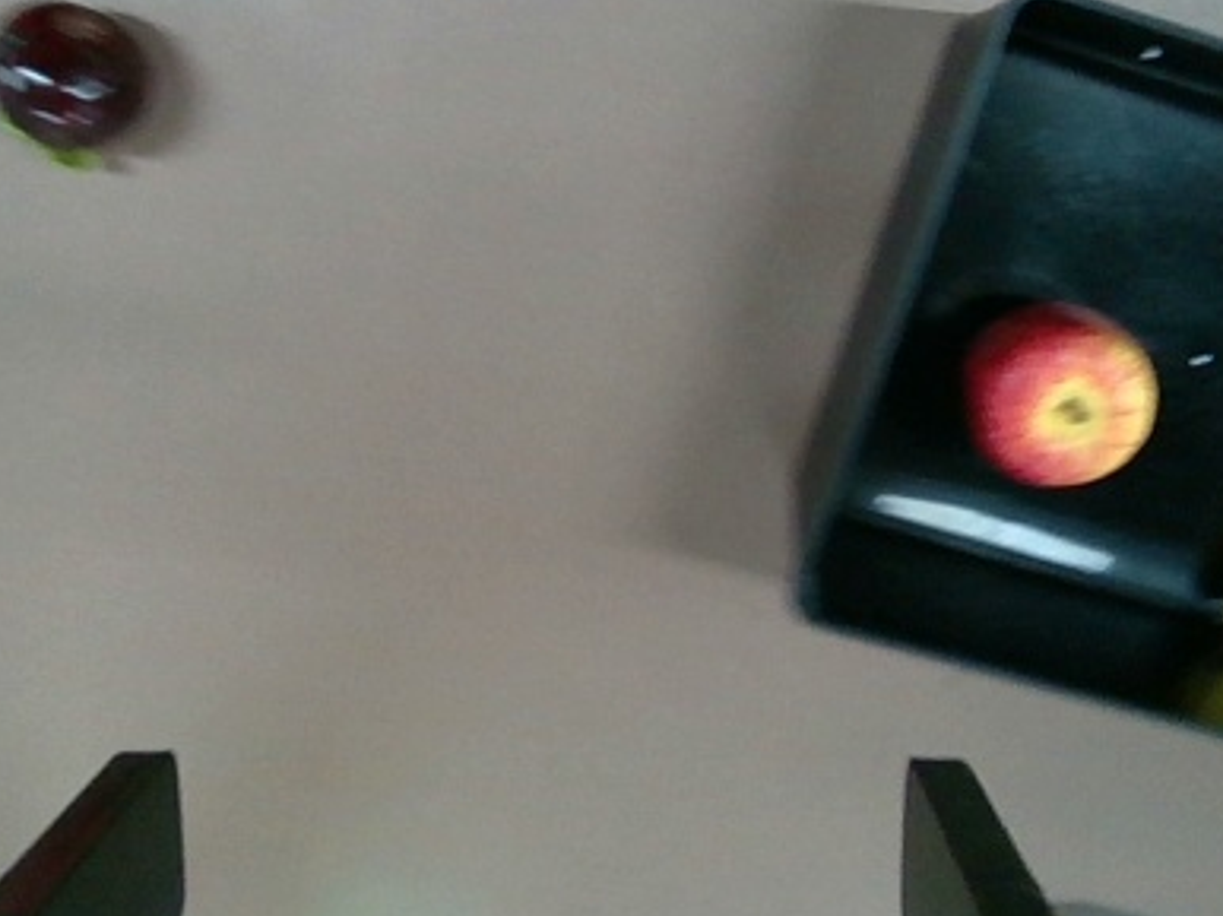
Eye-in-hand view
Input: The small dark fruit at (71, 74) less wide than 4.4 centimeters?
Options: Yes | No
Output: No
Input: How wide is the apple at (1062, 385) from the gripper's point of view?
Options: 1.3 centimeters | 7.1 centimeters | 2.3 centimeters | 4.0 centimeters
Output: 7.1 centimeters
Input: Could you estimate how far the apple at (1062, 385) is from the camera?
Options: 74.4 centimeters | 46.7 centimeters | 29.3 centimeters | 118.5 centimeters
Output: 46.7 centimeters
Input: Could you estimate how far the small dark fruit at (71, 74) is from the camera?
Options: 143.3 centimeters | 81.6 centimeters | 251.4 centimeters | 46.5 centimeters
Output: 46.5 centimeters
